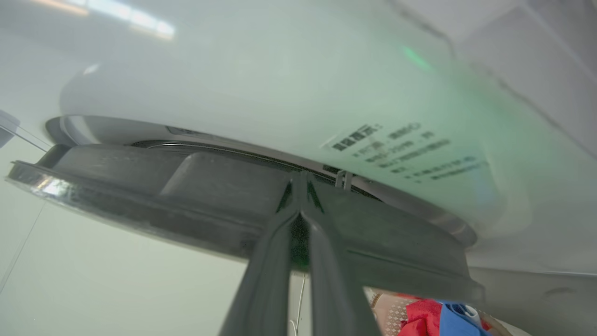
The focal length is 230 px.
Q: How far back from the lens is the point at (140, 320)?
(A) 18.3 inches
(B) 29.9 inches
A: (A)
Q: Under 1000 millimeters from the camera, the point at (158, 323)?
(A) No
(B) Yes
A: (B)
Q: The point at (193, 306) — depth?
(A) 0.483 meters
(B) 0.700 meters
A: (A)
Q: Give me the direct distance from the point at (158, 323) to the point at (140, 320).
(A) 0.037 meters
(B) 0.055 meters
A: (A)
